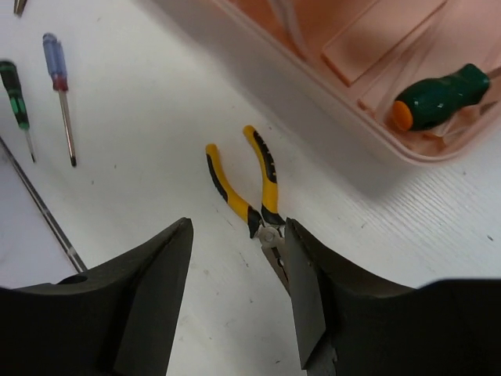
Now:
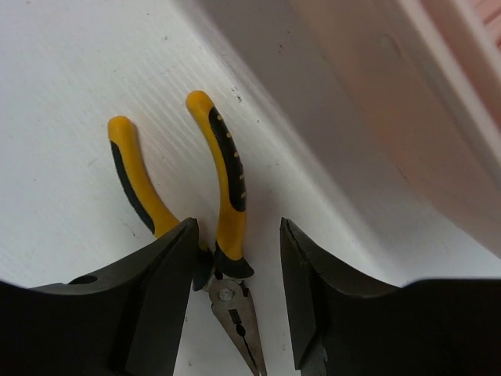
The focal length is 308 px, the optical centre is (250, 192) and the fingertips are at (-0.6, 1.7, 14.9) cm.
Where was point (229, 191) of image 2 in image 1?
[267, 172]
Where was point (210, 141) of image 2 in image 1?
[254, 147]
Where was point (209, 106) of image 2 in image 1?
[253, 130]
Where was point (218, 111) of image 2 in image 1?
[258, 132]
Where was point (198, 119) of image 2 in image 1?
[248, 137]
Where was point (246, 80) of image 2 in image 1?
[273, 120]
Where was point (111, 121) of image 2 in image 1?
[207, 145]
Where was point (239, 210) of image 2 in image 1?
[273, 181]
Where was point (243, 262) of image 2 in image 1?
[278, 216]
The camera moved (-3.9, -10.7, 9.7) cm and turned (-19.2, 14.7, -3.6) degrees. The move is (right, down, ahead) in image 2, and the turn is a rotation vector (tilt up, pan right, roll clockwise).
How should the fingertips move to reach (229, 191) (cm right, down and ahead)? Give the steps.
Match in image 1: (267, 172)
Lens distortion: small
Corrected for the turn = (267, 172) rotated by (19.2, -14.7, 3.6) degrees = (189, 58)
Shift in y = 58 - 191 = -133 px
Pixels from centre = 58 - 192 = -134 px
Depth = (focal length * move down - pixels from centre * move ahead) / shift = (308 * (-10.7) - (-134) * 9.7) / (-133) = (-3295.6 - (-1299.8)) / (-133) = -1995.8 / (-133) = 15.0 cm
Right of the camera = (x - centre x) * depth / focal length = (229 - 250) * 15.0 / 308 = -1.0 cm
Down from the camera = (y - centre y) * depth / focal length = (191 - 192) * 15.0 / 308 = 0.0 cm
Offset = (right, down, depth) - fingertips = (-1.0, 0.0, 15.0) - (-0.6, 1.7, 14.9) = (-0.4, -1.7, 0.1) cm
If I closed now, would that point be between the fingertips? maybe
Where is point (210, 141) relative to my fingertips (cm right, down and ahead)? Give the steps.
Match in image 1: (254, 147)
Lens distortion: small
Corrected for the turn = (254, 147) rotated by (19.2, -14.7, 3.6) degrees = (175, 25)
Shift in y = 25 - 141 = -116 px
Pixels from centre = 25 - 192 = -167 px
Depth = (focal length * move down - pixels from centre * move ahead) / shift = (308 * (-10.7) - (-167) * 9.7) / (-116) = (-3295.6 - (-1619.9)) / (-116) = -1675.7 / (-116) = 14.4 cm
Right of the camera = (x - centre x) * depth / focal length = (210 - 250) * 14.4 / 308 = -1.9 cm
Down from the camera = (y - centre y) * depth / focal length = (141 - 192) * 14.4 / 308 = -2.4 cm
Offset = (right, down, depth) - fingertips = (-1.9, -2.4, 14.4) - (-0.6, 1.7, 14.9) = (-1.3, -4.1, -0.5) cm
If I closed now, would that point be between the fingertips? no
